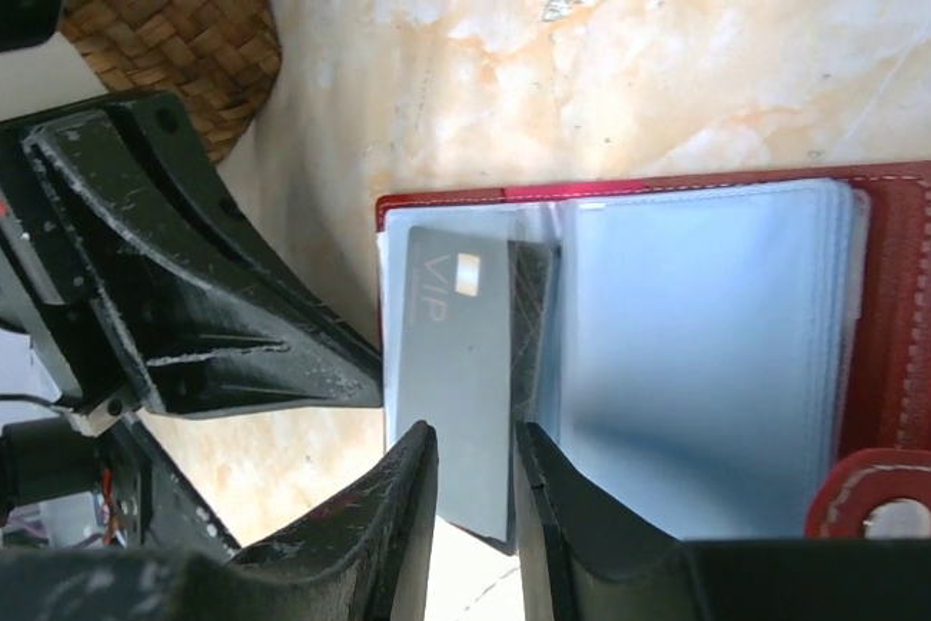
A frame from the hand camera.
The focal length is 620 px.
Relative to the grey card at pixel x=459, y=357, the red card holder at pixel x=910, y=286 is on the right in the image.
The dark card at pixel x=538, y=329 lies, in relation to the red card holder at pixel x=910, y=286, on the left side of it in the image.
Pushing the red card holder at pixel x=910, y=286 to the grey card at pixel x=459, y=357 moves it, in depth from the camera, farther
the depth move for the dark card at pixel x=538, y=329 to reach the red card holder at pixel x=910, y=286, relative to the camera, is closer
